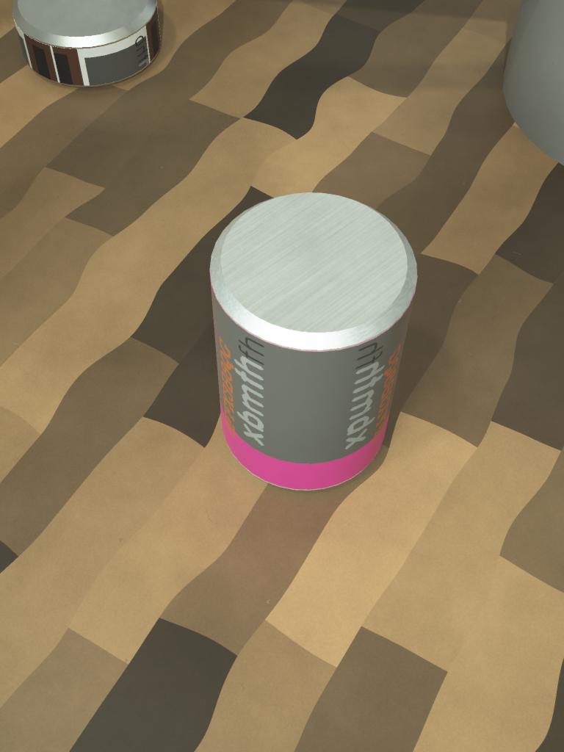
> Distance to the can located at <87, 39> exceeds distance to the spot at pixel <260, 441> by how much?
approximately 15.0 cm
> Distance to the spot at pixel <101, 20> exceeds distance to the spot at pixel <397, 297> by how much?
approximately 21.1 cm
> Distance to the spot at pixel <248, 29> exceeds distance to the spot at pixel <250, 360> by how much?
approximately 25.6 cm
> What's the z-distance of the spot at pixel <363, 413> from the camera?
approximately 34.5 cm
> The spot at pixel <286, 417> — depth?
approximately 33.7 cm
